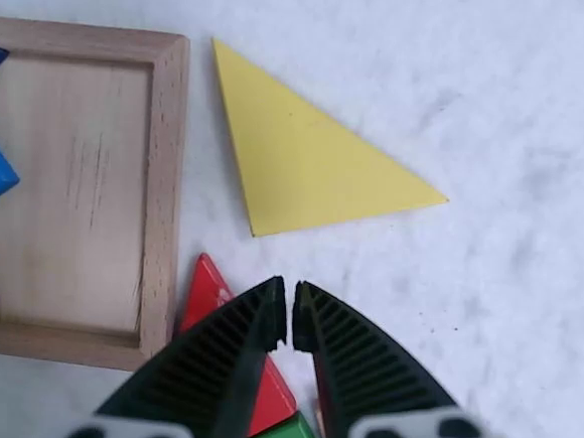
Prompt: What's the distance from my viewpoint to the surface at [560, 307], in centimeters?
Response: Close to 16.7 centimeters.

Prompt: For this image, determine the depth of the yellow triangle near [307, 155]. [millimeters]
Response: Estimated at 156 millimeters.

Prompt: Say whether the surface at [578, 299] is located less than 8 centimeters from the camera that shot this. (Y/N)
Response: N

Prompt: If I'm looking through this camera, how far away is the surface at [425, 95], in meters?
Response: Around 0.160 meters.

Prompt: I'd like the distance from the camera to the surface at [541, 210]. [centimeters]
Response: It's 16.3 centimeters away.

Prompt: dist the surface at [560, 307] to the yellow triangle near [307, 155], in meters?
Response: Approximately 0.110 meters.

